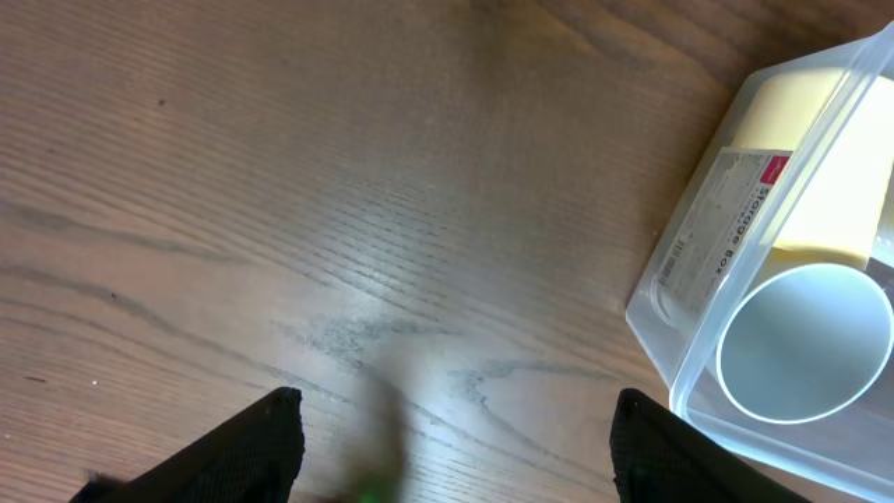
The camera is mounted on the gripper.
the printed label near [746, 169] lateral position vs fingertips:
right: 13.8 cm
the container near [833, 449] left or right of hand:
right
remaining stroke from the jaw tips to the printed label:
13.4 cm
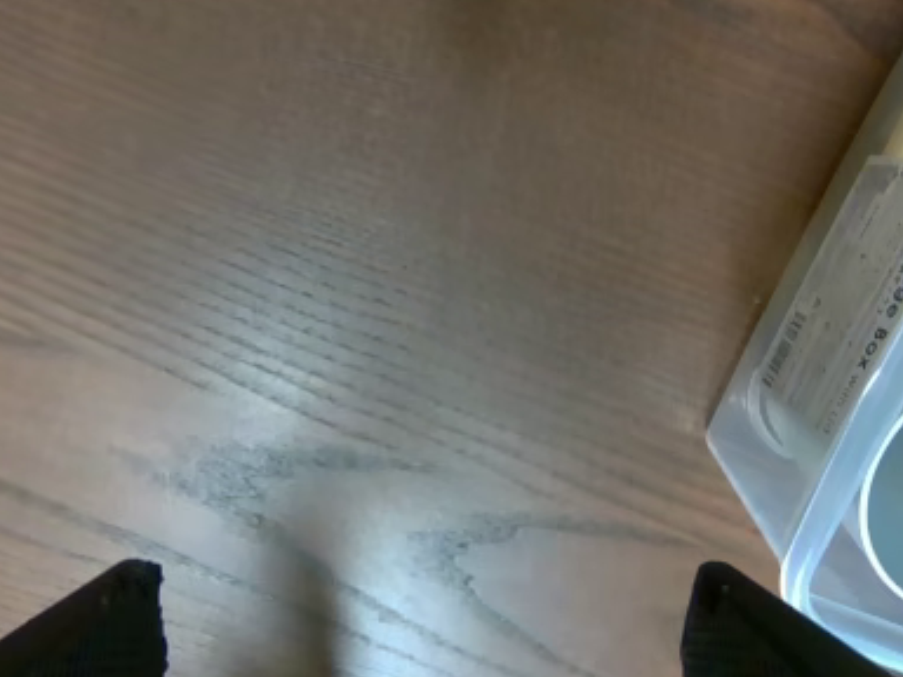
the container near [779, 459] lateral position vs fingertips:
right: 10.8 cm
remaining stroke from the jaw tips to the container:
11.3 cm
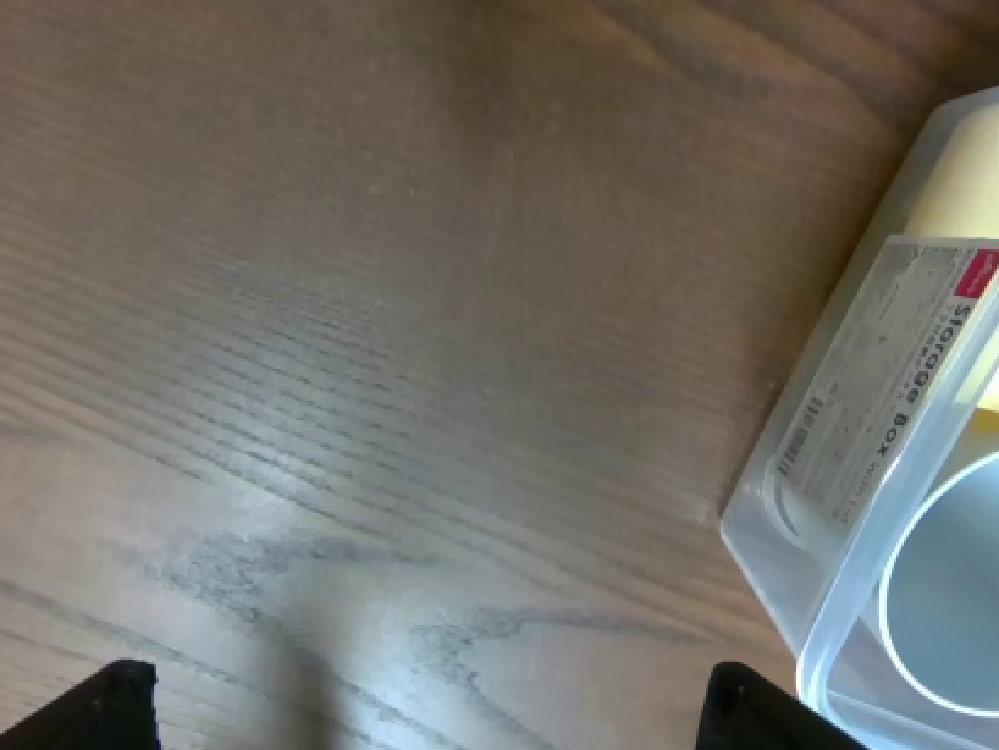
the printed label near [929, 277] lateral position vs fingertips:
right: 13.7 cm
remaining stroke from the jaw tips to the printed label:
13.5 cm
